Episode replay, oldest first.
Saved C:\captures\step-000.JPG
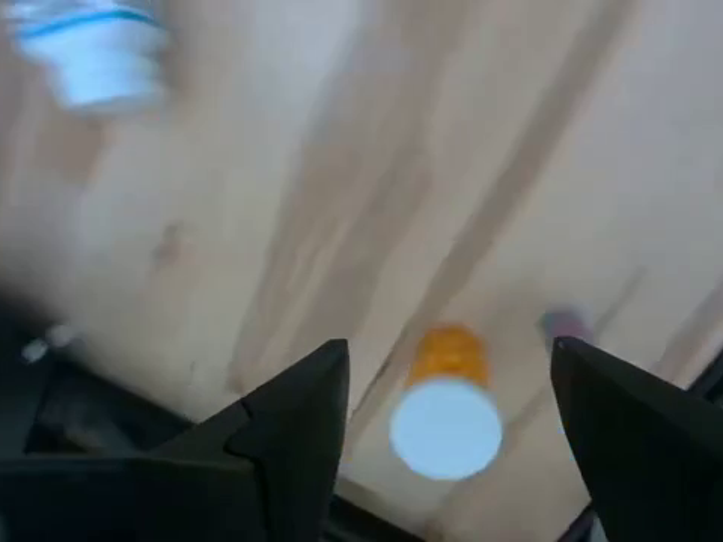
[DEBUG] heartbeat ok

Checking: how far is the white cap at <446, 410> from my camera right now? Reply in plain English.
It's about 7.4 inches away.
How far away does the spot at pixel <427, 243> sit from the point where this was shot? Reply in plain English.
The spot at pixel <427, 243> sits about 9.4 inches away.
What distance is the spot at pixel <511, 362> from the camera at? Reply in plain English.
It's 9.8 inches away.
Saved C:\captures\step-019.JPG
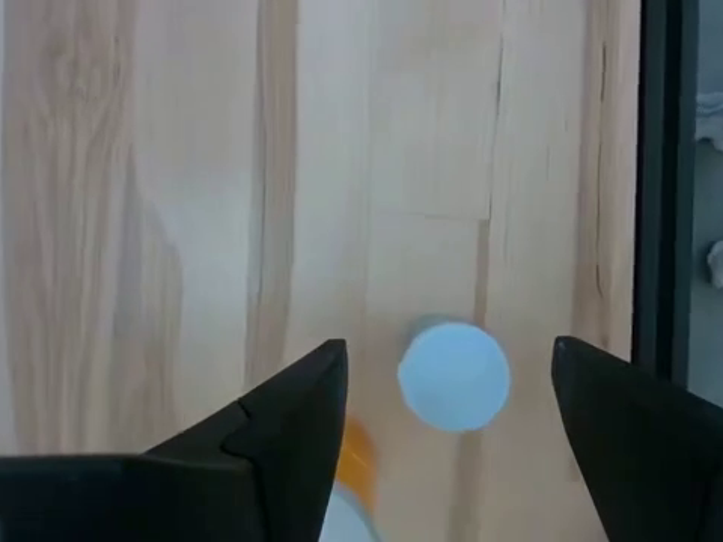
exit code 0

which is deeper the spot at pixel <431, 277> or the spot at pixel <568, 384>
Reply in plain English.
The spot at pixel <431, 277> is more distant.
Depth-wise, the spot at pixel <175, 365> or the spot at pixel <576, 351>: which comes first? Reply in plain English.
the spot at pixel <576, 351>
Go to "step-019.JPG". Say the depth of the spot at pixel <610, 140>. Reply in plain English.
Its depth is about 6.8 inches.
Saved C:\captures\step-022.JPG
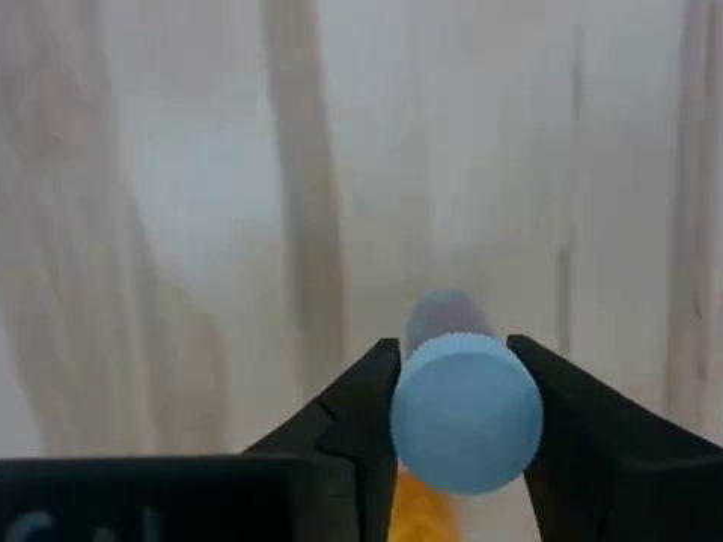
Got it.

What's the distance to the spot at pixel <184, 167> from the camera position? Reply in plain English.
5.8 inches or so.
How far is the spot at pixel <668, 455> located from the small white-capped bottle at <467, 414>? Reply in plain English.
The distance is about 1.1 inches.
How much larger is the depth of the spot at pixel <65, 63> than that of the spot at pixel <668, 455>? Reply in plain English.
Looks like 3.6 inches.
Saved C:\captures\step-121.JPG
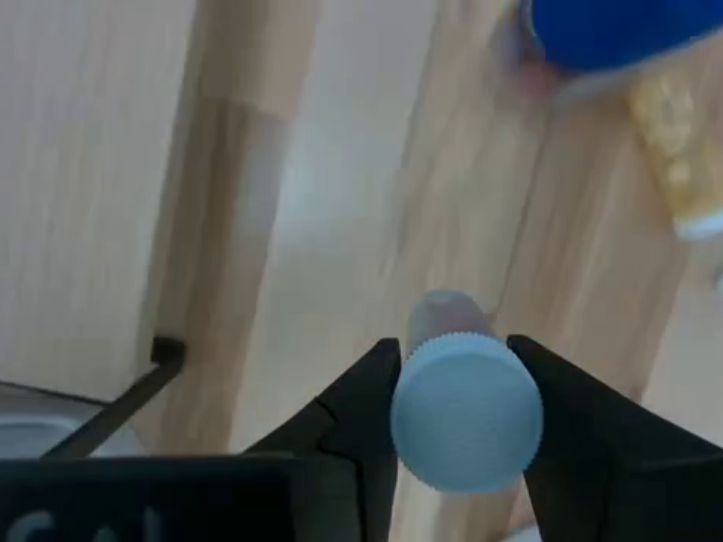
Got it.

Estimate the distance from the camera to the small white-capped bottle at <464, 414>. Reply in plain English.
Estimated at 2.9 inches.
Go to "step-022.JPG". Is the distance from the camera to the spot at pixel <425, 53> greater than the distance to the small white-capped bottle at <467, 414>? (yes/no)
yes
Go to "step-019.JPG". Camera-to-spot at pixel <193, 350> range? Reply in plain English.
Roughly 7.2 inches.
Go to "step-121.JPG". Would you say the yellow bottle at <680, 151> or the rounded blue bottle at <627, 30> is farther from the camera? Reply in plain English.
That's the yellow bottle.
